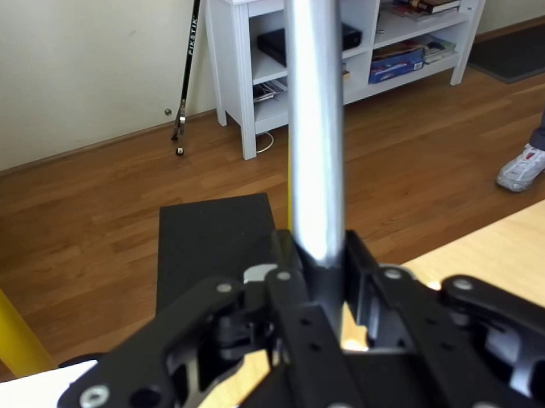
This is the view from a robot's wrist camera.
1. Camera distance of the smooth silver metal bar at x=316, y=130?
14.7 cm
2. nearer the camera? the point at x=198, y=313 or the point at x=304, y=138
the point at x=198, y=313
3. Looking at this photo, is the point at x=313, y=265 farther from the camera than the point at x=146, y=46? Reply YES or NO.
NO
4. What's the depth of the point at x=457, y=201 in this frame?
150.9 cm
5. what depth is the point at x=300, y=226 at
15.3 cm
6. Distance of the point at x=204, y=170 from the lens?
167.8 cm
